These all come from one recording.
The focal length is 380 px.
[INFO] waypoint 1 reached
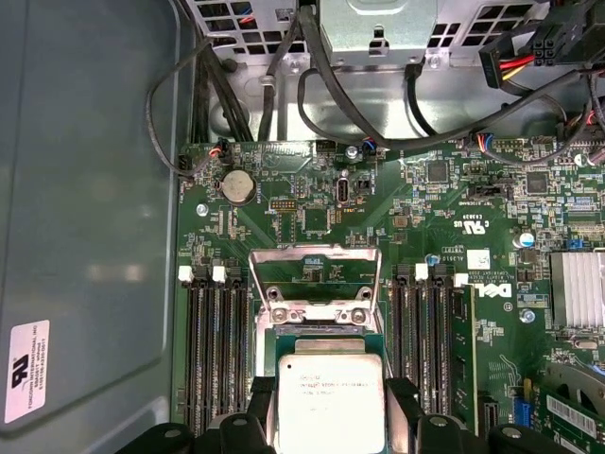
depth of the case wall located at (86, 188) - 15.2 centimetres
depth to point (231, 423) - 10.7 centimetres
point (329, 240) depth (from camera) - 22.9 centimetres
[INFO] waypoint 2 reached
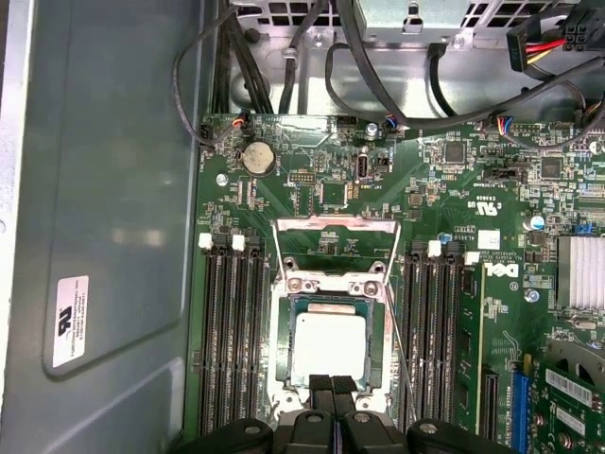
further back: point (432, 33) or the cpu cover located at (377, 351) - the cpu cover located at (377, 351)
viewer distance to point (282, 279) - 23.3 centimetres
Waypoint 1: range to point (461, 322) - 19.9 centimetres
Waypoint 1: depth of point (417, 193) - 22.8 centimetres
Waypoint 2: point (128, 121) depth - 16.5 centimetres
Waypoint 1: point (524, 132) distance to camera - 23.6 centimetres
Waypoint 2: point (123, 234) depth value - 16.5 centimetres
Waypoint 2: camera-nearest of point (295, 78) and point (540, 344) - point (540, 344)
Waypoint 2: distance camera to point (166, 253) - 21.1 centimetres
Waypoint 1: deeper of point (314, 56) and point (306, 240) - point (306, 240)
